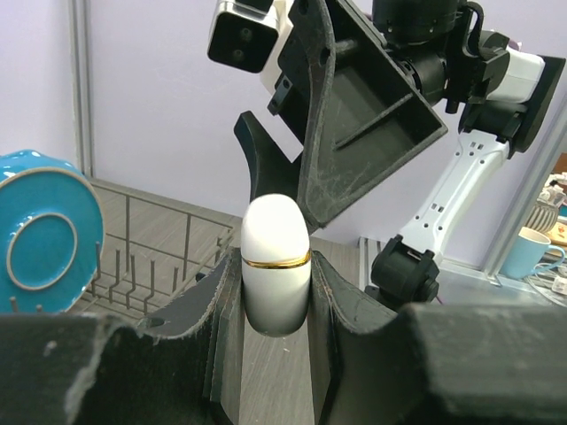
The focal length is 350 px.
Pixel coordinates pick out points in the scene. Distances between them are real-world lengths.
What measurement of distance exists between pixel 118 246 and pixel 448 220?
54.1 cm

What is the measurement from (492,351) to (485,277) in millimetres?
853

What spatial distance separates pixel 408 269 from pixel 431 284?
0.036 m

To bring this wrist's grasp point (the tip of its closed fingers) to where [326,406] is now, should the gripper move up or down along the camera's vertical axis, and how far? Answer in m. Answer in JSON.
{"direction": "down", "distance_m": 0.025}

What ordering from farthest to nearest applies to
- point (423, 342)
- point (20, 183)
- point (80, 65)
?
point (80, 65), point (20, 183), point (423, 342)

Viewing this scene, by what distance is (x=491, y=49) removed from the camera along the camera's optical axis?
27.8 centimetres

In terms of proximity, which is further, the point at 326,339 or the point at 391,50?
the point at 391,50

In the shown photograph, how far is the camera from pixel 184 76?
0.768 meters

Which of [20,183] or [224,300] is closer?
[224,300]

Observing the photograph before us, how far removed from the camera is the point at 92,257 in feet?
1.368

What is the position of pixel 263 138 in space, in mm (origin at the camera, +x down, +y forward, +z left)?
(-54, 247, 15)

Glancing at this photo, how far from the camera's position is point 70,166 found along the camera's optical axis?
0.373 m

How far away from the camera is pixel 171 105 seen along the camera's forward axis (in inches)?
31.45

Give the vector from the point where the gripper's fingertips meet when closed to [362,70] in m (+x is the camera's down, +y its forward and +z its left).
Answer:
(-0.090, 0.023, -0.042)

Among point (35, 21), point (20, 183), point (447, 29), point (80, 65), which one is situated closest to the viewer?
point (447, 29)

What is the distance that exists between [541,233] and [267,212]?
0.999m

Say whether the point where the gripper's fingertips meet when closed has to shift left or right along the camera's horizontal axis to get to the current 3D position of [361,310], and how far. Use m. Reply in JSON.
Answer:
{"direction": "right", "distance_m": 0.021}

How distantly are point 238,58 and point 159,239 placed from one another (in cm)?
49.4

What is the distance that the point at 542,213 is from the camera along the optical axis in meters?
0.877

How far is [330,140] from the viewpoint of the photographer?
0.498 ft

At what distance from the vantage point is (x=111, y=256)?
0.585m

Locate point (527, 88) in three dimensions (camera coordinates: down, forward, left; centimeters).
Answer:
(-15.6, 42.5, -30.1)

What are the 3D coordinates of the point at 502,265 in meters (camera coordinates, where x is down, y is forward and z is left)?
(0.114, 0.774, -0.491)

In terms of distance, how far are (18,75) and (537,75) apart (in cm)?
87.2

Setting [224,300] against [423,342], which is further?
[224,300]

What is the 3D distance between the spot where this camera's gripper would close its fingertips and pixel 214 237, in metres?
0.580

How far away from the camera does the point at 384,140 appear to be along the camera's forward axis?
0.163m
